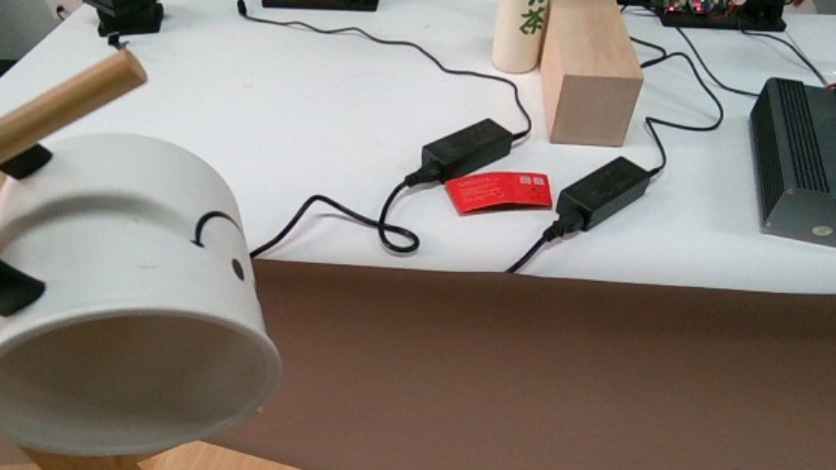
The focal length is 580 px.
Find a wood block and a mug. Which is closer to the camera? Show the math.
Wood block: at (590, 71), depth: about 67.6 cm
Mug: at (140, 352), depth: about 23.1 cm
Depths: 23.1 < 67.6
Closer: mug
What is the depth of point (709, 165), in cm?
71.5
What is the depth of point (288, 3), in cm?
99.1
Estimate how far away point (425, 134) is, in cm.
75.2
